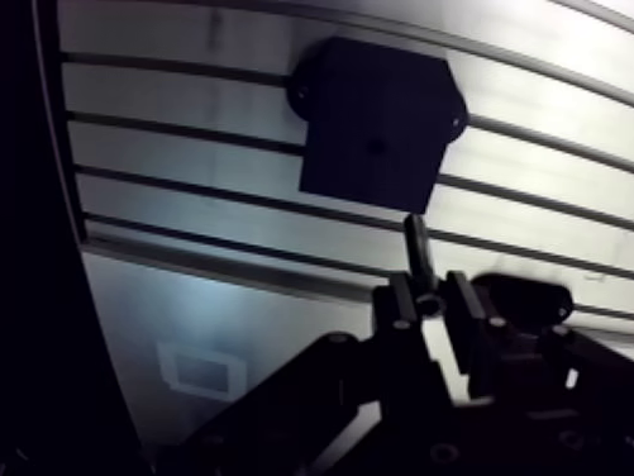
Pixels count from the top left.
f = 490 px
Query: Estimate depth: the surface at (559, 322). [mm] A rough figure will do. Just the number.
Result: 392
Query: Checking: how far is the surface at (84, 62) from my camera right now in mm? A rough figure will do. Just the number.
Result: 313
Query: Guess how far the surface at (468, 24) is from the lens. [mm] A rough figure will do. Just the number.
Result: 267
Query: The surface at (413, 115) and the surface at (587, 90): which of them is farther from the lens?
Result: surface at (587, 90)
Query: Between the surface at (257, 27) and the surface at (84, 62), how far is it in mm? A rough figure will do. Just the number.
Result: 138
